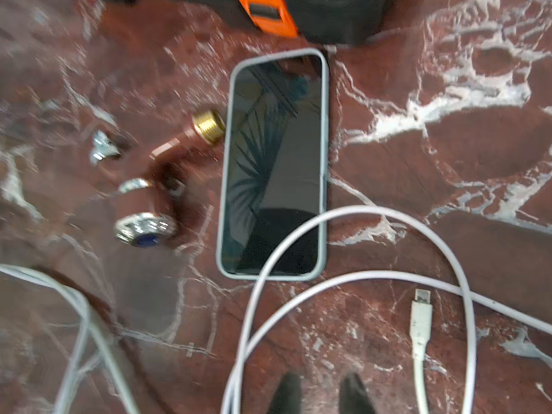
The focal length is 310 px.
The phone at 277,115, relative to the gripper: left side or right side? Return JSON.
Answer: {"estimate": "left"}
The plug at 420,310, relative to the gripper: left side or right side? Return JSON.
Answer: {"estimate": "right"}
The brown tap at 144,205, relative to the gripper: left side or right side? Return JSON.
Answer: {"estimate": "left"}
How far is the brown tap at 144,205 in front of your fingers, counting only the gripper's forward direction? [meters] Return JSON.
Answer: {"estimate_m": 0.124}
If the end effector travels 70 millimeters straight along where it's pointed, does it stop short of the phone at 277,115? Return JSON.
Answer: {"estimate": true}
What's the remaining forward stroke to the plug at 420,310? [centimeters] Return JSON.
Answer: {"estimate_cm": 7.1}
